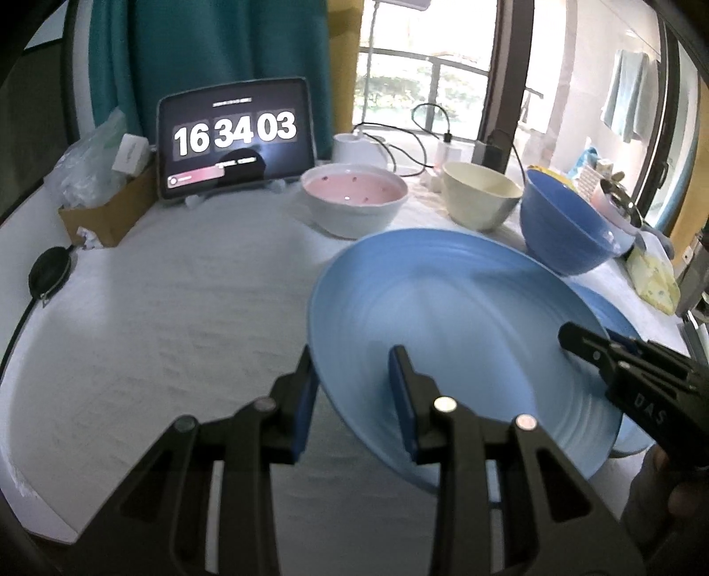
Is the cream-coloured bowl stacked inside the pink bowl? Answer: No, the cream-coloured bowl stands separately from the pink bowl.
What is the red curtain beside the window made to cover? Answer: The curtain is teal, not red.
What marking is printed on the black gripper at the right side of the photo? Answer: The letters "DAS" are printed on it in a light colour.
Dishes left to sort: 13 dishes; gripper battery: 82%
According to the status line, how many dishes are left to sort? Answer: 13 dishes
Any idea how far the tablet clock near <235, 137> is from the light blue plate near <461, 328>? Answer: 387 mm
Give me the range from the camera to the light blue plate near <461, 328>. Answer: 159 mm
